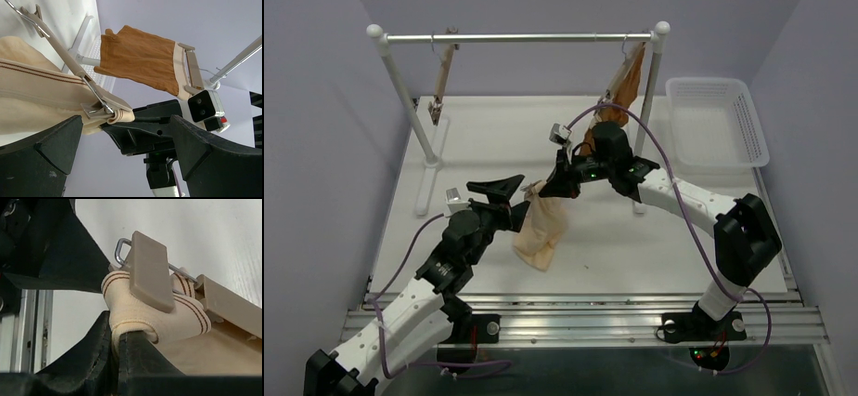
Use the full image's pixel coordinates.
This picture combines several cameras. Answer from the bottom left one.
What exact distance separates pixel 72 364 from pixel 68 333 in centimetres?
31.7

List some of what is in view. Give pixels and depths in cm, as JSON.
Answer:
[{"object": "clip", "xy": [148, 270], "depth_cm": 14.0}]

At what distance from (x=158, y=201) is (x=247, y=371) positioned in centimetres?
28.8

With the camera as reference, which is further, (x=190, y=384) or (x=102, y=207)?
(x=102, y=207)

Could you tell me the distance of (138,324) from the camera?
11.9 centimetres

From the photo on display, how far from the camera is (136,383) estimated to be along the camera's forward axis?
0.112 feet

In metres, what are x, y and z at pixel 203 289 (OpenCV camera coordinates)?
(0.038, -0.004, 0.165)

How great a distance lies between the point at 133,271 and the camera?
0.135 meters

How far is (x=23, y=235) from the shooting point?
202 mm

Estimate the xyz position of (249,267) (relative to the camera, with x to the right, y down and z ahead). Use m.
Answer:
(0.129, -0.033, 0.340)

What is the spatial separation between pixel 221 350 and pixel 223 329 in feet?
0.040

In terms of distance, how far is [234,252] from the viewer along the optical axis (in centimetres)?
35.2

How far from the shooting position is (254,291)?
0.330 metres

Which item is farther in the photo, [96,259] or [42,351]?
[42,351]

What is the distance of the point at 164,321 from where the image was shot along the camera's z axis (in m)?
0.131

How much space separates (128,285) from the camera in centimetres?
13.4

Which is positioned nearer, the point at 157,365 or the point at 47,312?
the point at 157,365

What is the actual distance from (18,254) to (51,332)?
0.732 feet
